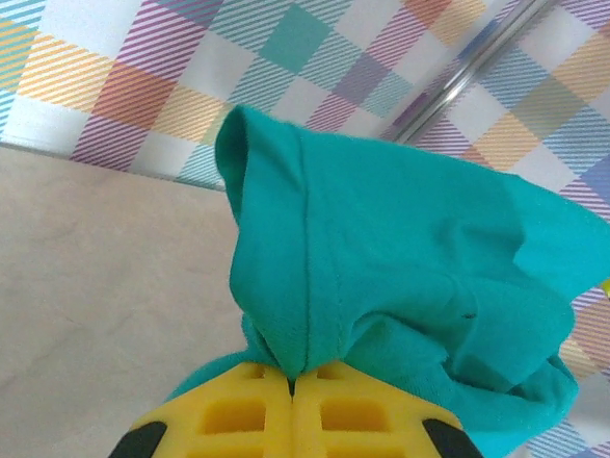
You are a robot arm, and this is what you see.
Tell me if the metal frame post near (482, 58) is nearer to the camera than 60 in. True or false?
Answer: true
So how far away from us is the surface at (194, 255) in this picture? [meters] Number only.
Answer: 0.606
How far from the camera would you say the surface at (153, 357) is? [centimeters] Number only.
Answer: 45.8
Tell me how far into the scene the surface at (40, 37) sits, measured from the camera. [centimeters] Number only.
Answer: 43.7
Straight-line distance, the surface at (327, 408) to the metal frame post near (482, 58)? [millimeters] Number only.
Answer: 875
